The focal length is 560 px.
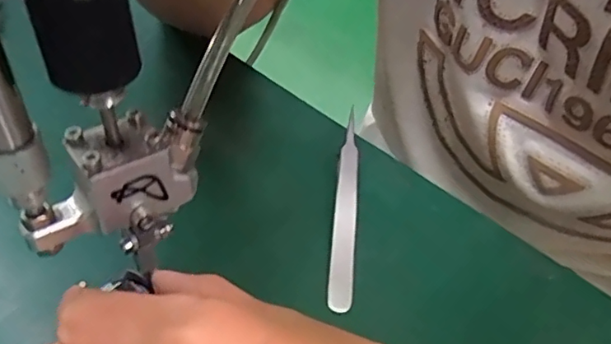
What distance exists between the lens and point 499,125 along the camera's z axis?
288 mm

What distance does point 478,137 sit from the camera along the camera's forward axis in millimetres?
299

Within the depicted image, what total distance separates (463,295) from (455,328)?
0.014 metres

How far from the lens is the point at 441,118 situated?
32.4 cm

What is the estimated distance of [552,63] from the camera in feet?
0.851

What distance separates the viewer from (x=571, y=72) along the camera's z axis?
0.246 metres

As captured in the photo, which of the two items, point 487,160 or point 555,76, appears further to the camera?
point 487,160

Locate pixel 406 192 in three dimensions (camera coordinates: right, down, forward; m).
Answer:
(0.047, 0.009, 0.261)

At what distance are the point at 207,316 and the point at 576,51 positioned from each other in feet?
0.640

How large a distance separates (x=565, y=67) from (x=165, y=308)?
0.666 feet

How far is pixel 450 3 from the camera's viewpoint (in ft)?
0.909

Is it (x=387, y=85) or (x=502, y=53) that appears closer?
(x=502, y=53)

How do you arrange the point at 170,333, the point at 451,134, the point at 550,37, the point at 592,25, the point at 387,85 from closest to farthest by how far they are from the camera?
the point at 170,333, the point at 592,25, the point at 550,37, the point at 451,134, the point at 387,85

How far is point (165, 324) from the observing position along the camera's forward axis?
0.426 ft

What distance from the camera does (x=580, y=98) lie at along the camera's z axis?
25.0 cm

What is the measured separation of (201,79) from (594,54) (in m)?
0.164

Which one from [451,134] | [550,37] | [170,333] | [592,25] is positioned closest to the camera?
[170,333]

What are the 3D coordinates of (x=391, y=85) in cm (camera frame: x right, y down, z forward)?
(5.4, -5.4, 35.0)

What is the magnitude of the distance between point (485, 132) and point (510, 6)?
0.065m

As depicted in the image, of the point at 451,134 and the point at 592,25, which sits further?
the point at 451,134

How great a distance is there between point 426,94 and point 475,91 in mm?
47

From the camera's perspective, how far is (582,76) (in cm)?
24.2

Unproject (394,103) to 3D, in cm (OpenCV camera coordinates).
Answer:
(5.6, -4.4, 35.4)
